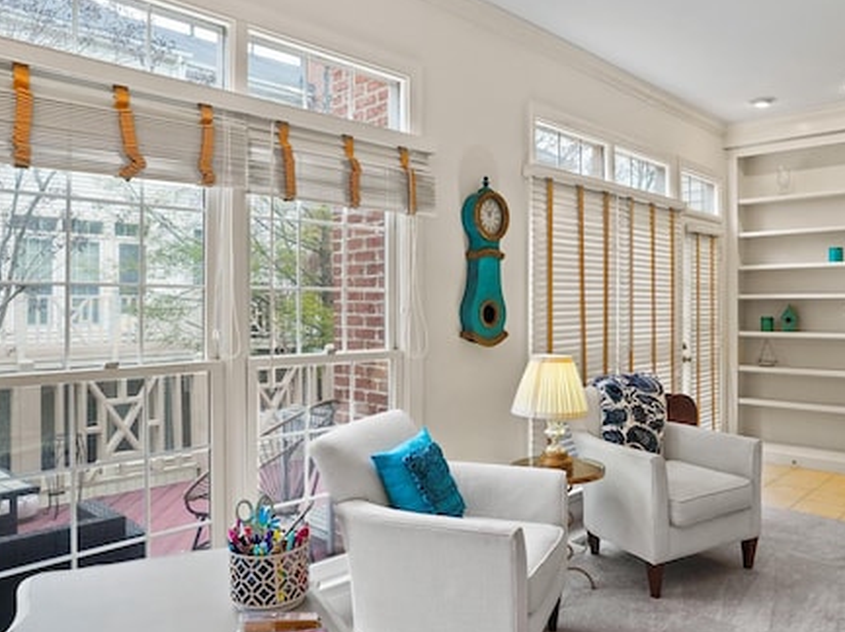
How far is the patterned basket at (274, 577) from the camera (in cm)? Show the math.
Edges: (229, 577), (309, 577)
True size ≈ 15.4 cm
Size in pixels = 309 - 229 = 80 px
Focal length ≈ 670 px
Distance = focal length × true size / size in pixels = 670 × 15.4 / 80 = 129.0 cm
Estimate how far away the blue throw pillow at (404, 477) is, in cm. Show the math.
Edges: (421, 428), (420, 513)
True size ≈ 30.3 cm
Size in pixels = √((421 - 420)² + (513 - 428)²) = 85 px
Distance = focal length × true size / size in pixels = 670 × 30.3 / 85 = 238.8 cm
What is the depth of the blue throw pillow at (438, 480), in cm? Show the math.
Edges: (422, 433), (459, 517)
True size ≈ 34.1 cm
Size in pixels = √((459 - 422)² + (517 - 433)²) = 92 px
Distance = focal length × true size / size in pixels = 670 × 34.1 / 92 = 248.3 cm
